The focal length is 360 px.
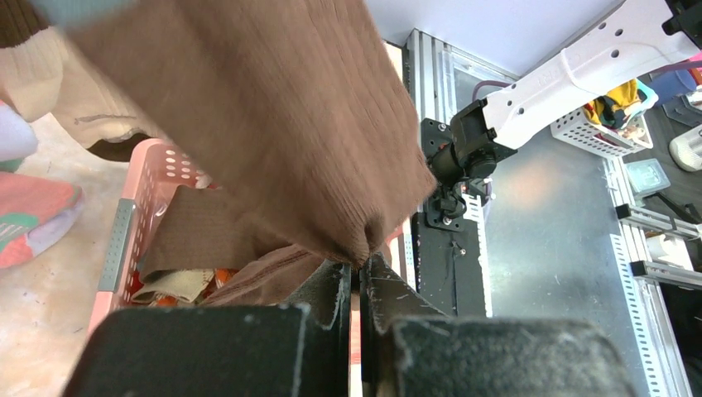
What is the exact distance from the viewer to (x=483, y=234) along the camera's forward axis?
1.918 ft

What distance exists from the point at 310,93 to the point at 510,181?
644mm

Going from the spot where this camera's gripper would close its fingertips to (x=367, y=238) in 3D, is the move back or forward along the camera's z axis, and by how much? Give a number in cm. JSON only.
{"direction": "back", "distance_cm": 4.7}

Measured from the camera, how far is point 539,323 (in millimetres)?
33

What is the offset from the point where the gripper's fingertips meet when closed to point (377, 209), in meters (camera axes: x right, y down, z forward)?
(0.006, -0.016, -0.049)

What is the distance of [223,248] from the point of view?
32.5 cm

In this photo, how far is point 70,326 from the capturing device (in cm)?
3.3

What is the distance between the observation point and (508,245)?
60.0 cm

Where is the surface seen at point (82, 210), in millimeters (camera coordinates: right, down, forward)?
(-285, 12, 367)

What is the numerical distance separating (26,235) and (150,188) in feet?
0.367

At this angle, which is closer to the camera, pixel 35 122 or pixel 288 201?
pixel 288 201

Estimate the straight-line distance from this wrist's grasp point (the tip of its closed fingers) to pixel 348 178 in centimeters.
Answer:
6.0

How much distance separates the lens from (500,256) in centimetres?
58.2

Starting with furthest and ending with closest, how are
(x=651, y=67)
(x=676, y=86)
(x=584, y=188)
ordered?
(x=676, y=86)
(x=584, y=188)
(x=651, y=67)

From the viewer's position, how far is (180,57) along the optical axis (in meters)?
0.083

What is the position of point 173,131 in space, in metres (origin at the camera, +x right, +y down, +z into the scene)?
(-0.045, -0.017, 0.088)

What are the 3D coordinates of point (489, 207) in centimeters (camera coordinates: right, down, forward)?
(22.9, 1.5, 61.5)

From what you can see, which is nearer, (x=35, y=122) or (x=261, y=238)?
(x=261, y=238)

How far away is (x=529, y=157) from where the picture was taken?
713 millimetres

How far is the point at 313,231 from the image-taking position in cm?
9.7

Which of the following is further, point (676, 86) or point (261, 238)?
point (676, 86)

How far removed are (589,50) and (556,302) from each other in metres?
0.416

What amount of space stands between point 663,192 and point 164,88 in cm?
331.2

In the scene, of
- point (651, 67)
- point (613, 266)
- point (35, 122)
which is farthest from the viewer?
point (613, 266)

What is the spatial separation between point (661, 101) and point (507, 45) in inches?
129.54

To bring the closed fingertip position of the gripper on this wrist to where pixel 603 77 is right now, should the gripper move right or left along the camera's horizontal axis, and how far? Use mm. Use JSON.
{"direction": "right", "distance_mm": 248}
